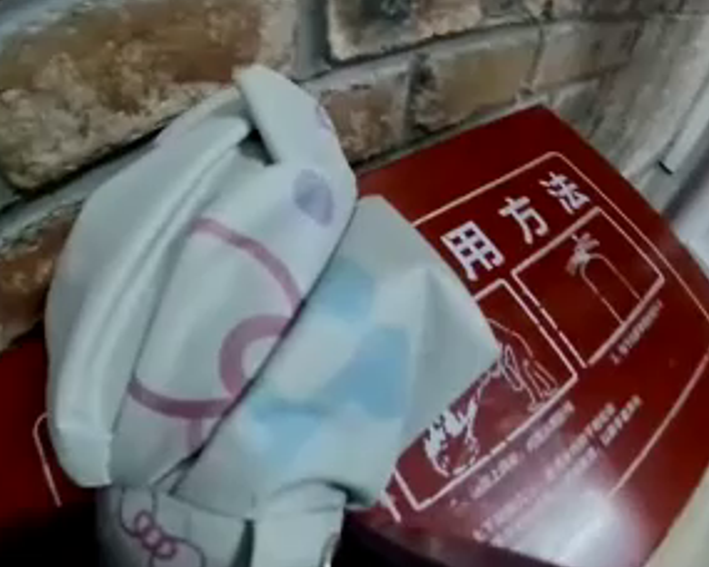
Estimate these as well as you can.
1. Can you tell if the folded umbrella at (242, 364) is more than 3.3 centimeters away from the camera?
yes
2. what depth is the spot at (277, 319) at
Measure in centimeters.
Estimated at 6.6 centimeters.
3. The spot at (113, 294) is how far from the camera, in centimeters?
5.8 centimeters or so.
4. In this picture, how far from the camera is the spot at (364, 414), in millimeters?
Looks like 72 millimeters.
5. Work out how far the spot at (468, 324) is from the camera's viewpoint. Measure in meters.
Roughly 0.090 meters from the viewpoint.
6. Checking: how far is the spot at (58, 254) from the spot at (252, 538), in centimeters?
Close to 12.0 centimeters.
